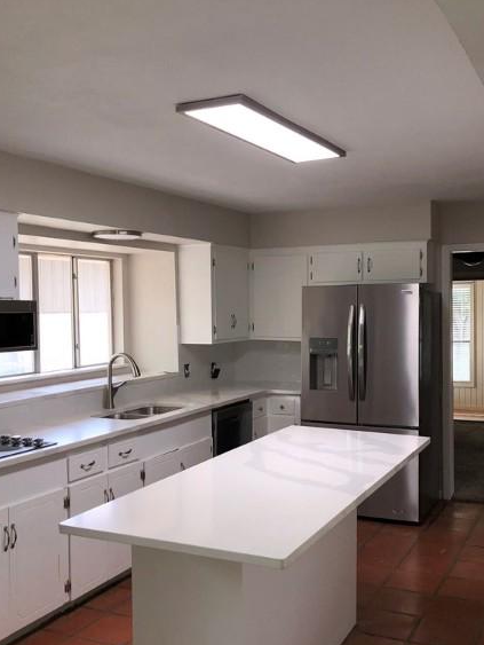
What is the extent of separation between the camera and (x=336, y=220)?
5.64m

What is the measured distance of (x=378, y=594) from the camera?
3.75 meters

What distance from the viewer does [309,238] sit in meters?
5.78

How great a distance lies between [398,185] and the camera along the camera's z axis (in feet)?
15.0

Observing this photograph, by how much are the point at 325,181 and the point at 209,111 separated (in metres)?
1.80

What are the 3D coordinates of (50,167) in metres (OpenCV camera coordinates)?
(-1.05, -0.85, 3.92)

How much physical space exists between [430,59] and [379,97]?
415 mm

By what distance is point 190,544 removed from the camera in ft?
6.69

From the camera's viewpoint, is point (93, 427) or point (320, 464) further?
point (93, 427)

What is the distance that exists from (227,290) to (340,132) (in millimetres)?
2581

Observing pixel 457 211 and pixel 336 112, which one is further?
pixel 457 211

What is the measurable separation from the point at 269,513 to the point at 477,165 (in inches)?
101

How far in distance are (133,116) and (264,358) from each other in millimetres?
3647

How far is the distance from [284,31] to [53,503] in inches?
97.3

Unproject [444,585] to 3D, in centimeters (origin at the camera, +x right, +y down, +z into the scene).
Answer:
(113, 147, 385)

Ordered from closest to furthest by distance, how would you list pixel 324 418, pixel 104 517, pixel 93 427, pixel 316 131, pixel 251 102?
pixel 104 517
pixel 251 102
pixel 316 131
pixel 93 427
pixel 324 418

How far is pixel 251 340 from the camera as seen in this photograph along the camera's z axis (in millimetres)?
6358

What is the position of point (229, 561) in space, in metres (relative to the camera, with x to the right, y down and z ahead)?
(-0.04, 0.78, 2.27)

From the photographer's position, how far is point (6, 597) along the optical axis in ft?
10.4

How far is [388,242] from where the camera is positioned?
5.40 m

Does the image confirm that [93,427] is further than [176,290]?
No

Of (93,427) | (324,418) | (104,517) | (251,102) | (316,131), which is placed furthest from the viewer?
(324,418)

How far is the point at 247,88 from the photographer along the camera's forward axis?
8.48ft
